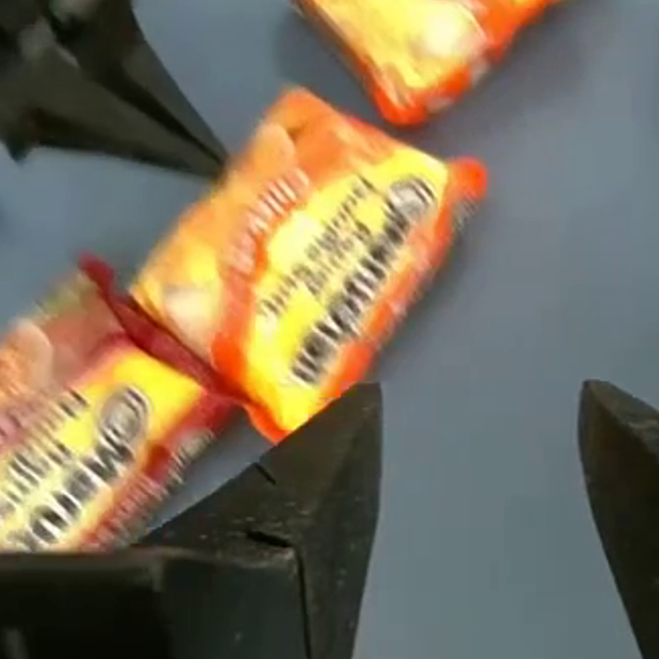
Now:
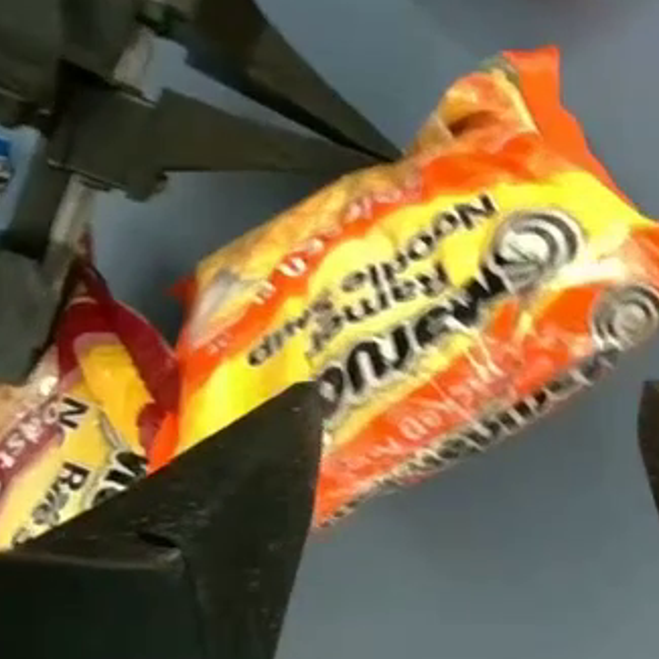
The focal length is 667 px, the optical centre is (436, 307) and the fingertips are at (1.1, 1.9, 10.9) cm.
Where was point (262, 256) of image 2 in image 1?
[204, 268]
